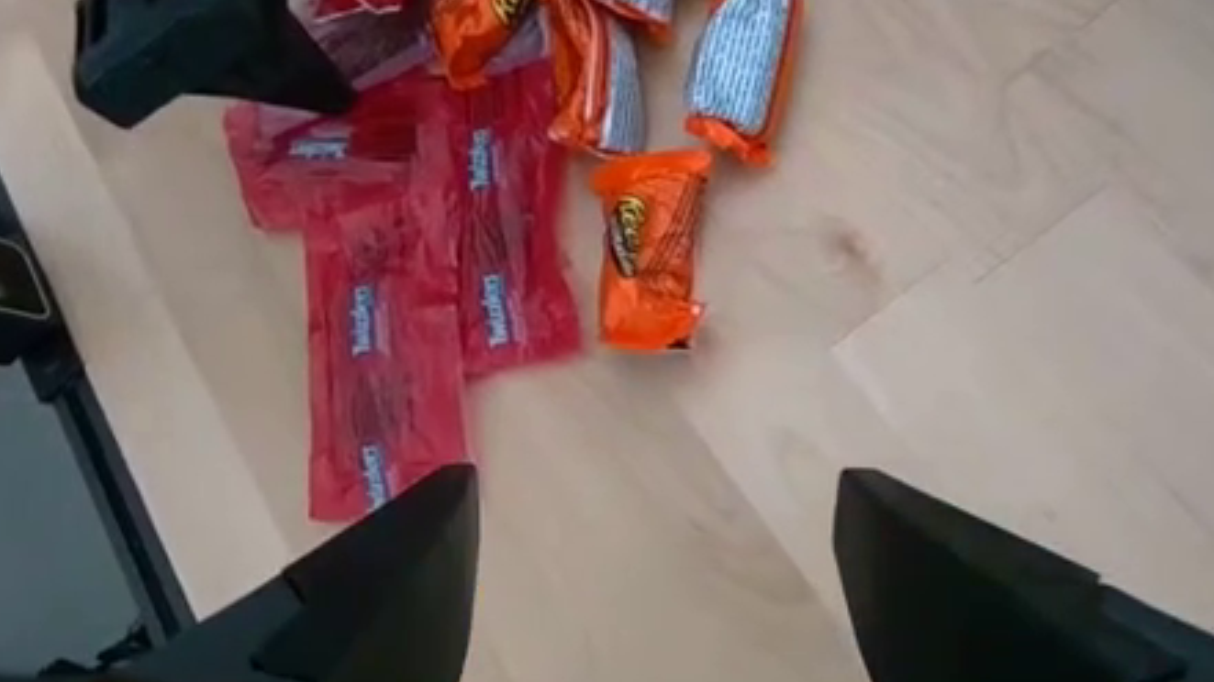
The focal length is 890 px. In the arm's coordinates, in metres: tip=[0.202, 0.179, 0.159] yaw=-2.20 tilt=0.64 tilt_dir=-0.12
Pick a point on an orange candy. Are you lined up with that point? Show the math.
Orange candy: pixel (648, 185)
Where the gripper would land, going straight down: (805, 501)
Offset right in the image ≈ -0.044 m
Offset up in the image ≈ 0.101 m
Image right, in the arm's axes = (cos(yaw), sin(yaw)) = (cos(-2.20), sin(-2.20)) = (-0.589, -0.808)
Image up, in the arm's axes = (-sin(yaw), cos(yaw)) = (0.808, -0.589)
Move = offset right × image right + offset up × image up = -0.044 × (-0.589, -0.808) + 0.101 × (0.808, -0.589) = (0.108, -0.024) m
New position = tip + move = (0.202, 0.179) + (0.108, -0.024) = (0.310, 0.155) m
Length of the move = √(0.108² + (-0.024)²) = 0.111 m
Lined up (within 0.02 m)? 0.111 ≥ 0.02, so no
